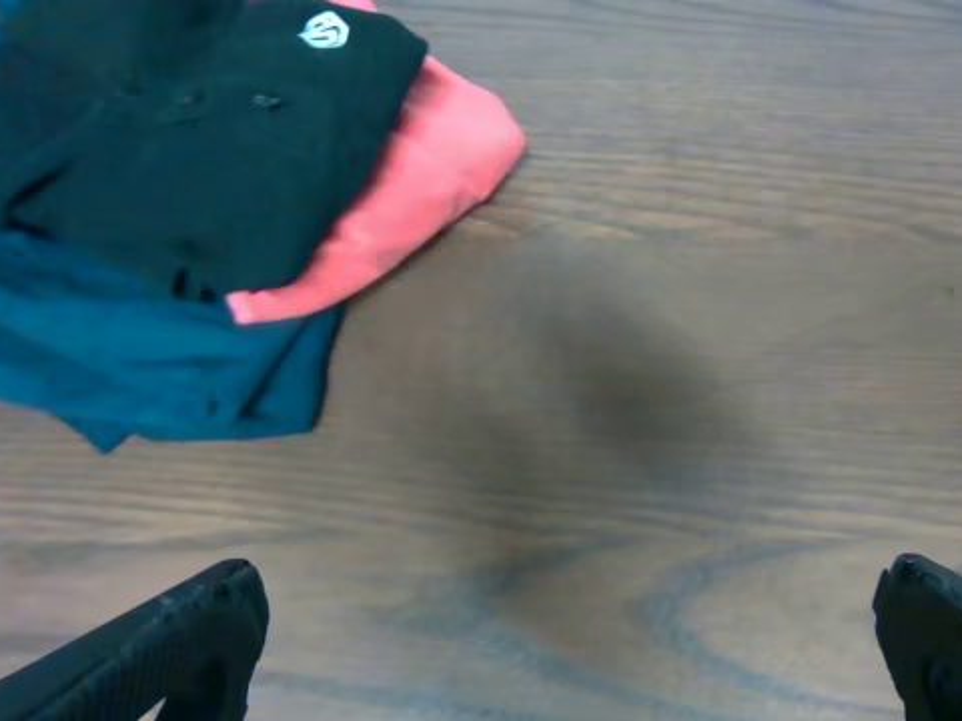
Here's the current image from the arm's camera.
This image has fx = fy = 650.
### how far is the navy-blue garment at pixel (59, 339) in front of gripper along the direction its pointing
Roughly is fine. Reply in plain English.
Looks like 21 cm.

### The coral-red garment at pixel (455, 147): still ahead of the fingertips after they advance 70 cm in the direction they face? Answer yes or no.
No

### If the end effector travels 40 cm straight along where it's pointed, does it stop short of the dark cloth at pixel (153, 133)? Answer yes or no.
No

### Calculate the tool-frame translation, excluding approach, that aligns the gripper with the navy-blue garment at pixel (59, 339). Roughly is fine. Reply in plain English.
You'd move 25 cm to the left and 6 cm down.

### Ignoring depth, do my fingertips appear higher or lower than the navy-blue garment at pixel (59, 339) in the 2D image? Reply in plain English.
In the 2D image, the fingertips appear lower than the navy-blue garment at pixel (59, 339).

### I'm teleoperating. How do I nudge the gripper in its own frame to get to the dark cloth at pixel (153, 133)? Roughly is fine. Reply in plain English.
The fingertips will meet the dark cloth at pixel (153, 133) after a gripper-frame move of 20 cm to the left, 4 cm up and 25 cm forward.

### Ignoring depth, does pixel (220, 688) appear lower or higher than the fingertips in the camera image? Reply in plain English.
Pixel (220, 688) is lower in the camera image.

